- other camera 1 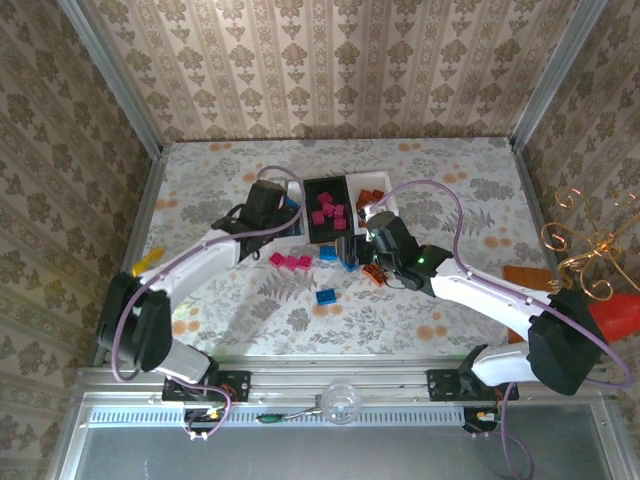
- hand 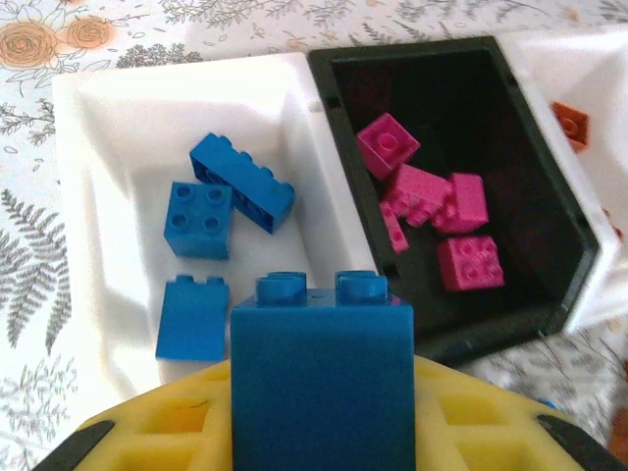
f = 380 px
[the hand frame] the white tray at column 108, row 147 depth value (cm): 19.9
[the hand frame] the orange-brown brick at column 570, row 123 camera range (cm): 29.2
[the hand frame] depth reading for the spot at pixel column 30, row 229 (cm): 22.2
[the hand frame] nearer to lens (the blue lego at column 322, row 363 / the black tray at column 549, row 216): blue lego
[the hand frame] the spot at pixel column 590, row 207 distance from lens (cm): 20.0
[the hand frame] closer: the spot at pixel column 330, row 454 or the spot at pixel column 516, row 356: spot at pixel column 330, row 454
